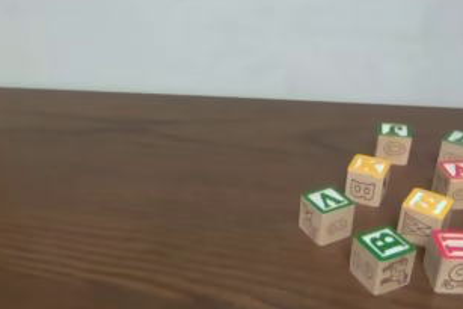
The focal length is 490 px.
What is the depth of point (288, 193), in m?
0.44
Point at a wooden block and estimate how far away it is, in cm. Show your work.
Pixel: (326, 217)
Opposite edges: (326, 189), (326, 243)
Size in the image = 243 - 189 = 54 px
Physical size ~ 4.1 cm
Depth = focal length * physical size / size in the image = 490 * 4.1 / 54 = 37.2 cm
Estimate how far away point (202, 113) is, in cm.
59.2
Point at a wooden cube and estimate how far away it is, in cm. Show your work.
Pixel: (456, 256)
Opposite edges: (457, 231), (457, 293)
Size in the image = 293 - 231 = 62 px
Physical size ~ 4.1 cm
Depth = focal length * physical size / size in the image = 490 * 4.1 / 62 = 32.4 cm
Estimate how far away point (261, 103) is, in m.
0.61
